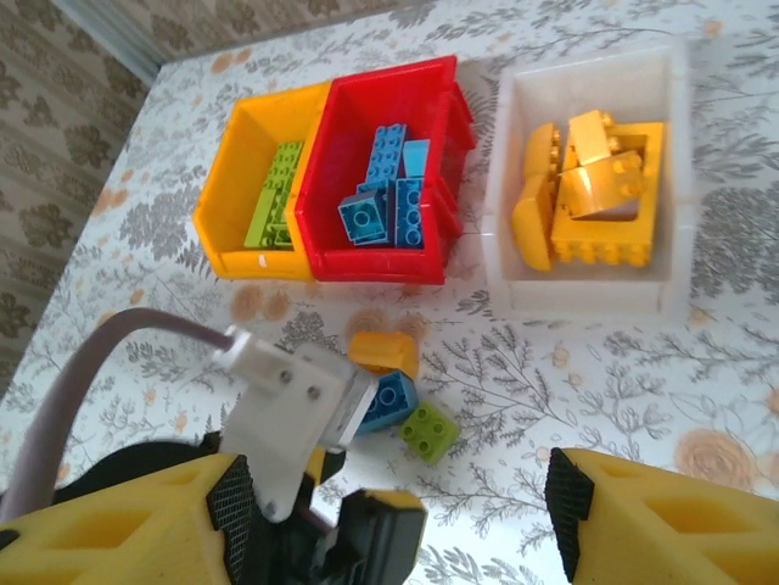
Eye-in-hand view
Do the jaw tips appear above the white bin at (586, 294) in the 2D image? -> No.
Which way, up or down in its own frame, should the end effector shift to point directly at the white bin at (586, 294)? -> Down.
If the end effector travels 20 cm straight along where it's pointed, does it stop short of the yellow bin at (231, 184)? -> Yes.
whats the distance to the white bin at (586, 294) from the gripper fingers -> Approx. 25 cm.
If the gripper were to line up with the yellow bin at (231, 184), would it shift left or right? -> Left.
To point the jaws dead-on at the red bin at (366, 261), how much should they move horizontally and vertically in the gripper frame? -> 2 cm to the left, 7 cm down.
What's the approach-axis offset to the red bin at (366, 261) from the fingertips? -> Approx. 29 cm.
